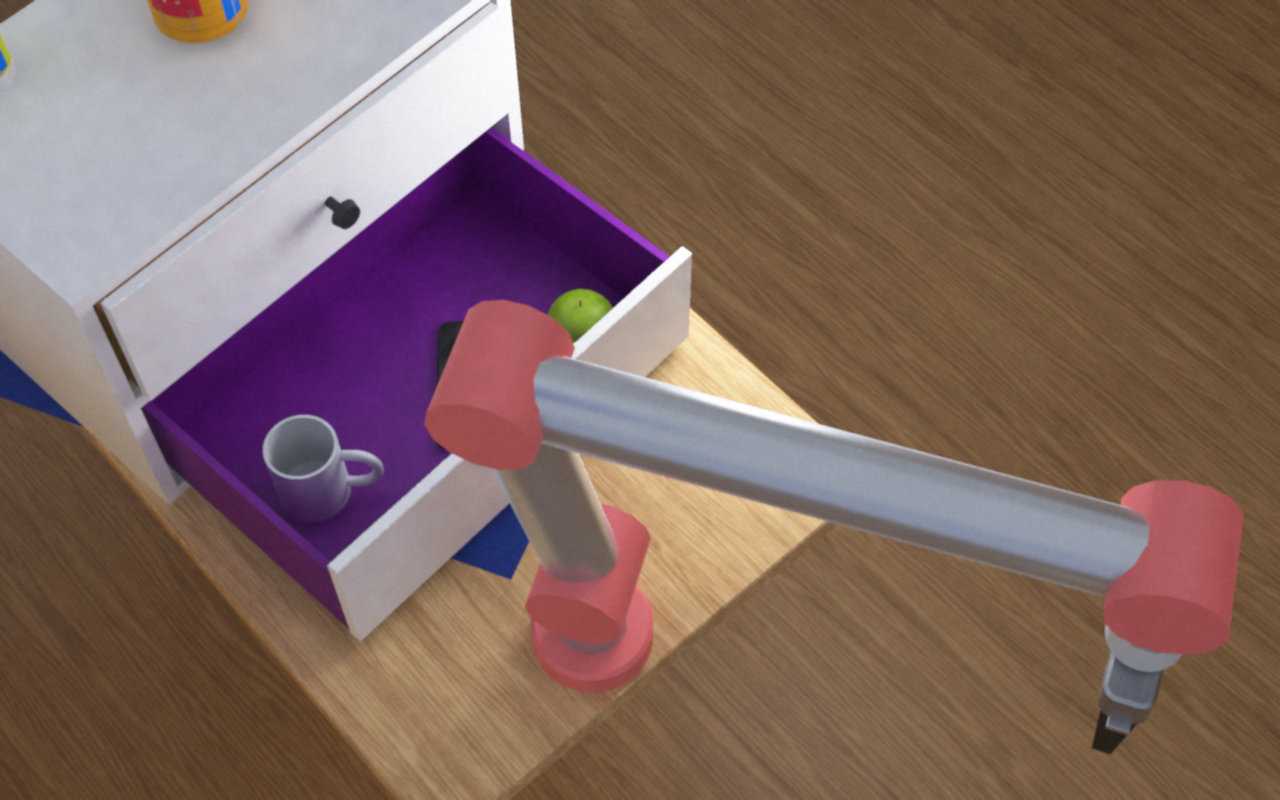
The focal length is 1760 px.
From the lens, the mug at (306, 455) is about 1.65 m away.
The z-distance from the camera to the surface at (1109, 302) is 2.54 m.
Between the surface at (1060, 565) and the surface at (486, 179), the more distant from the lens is the surface at (486, 179).
